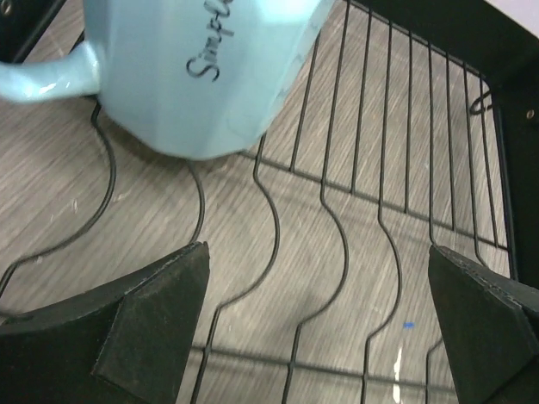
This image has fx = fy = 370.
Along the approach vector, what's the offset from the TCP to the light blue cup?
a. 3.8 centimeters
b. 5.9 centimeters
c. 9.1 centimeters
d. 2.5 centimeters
d. 2.5 centimeters
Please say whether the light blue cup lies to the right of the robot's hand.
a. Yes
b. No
b. No
